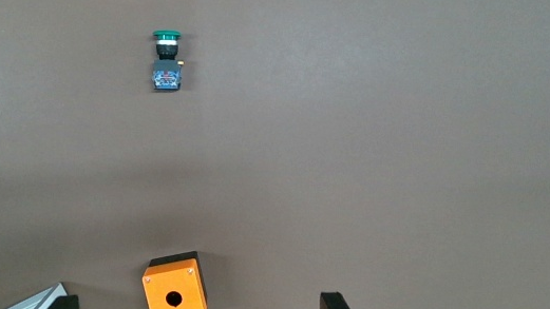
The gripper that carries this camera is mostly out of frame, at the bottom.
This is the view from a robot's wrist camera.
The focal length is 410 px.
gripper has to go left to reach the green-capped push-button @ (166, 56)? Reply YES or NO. YES.
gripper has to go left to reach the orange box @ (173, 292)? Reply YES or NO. YES.
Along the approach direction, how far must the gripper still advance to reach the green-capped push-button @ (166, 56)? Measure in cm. Around 41.1 centimetres forward.
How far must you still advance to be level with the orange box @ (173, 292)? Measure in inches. Approximately 15.0 inches.
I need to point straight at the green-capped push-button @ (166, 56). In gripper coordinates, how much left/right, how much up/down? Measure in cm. Move the gripper 6.8 centimetres left and 14.4 centimetres up.
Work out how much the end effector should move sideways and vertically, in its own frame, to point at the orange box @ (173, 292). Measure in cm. The sideways and vertical offset from the gripper's axis to the orange box @ (173, 292) is 6.0 centimetres left and 17.9 centimetres down.
